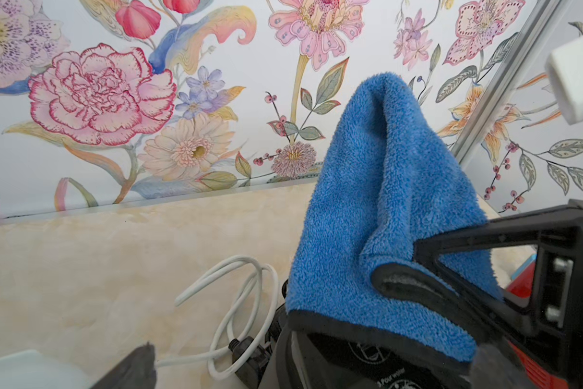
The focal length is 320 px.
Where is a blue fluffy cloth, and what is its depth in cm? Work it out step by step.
Pixel: (394, 194)
Edge pixels: (312, 195), (468, 226)
Span in the image = sqrt((468 - 312)**2 + (226 - 195)**2) = 159 px
Actual span ~ 8.2 cm
Distance from the camera = focal length * actual span / span in the image = 320 * 8.2 / 159 = 16.5 cm
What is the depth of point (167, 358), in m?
0.35
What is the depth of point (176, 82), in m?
0.42
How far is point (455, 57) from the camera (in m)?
0.64
